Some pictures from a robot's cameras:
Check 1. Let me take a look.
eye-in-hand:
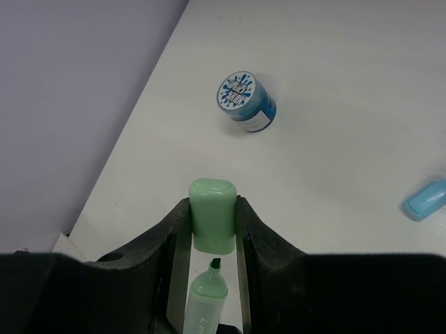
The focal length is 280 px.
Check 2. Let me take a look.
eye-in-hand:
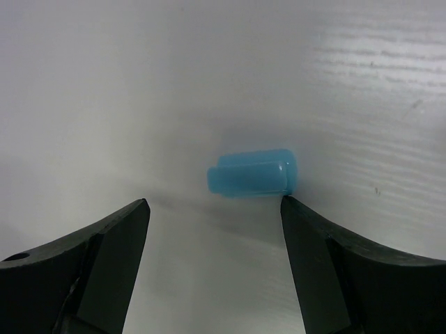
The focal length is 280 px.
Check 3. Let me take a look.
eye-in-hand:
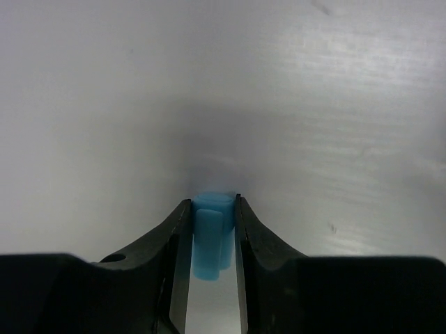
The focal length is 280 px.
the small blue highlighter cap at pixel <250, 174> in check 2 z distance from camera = 139mm.
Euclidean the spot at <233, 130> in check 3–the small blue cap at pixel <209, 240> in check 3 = 57mm.
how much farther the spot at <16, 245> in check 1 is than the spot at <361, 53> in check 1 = 190mm.
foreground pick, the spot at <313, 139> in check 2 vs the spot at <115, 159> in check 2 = The spot at <313, 139> in check 2.
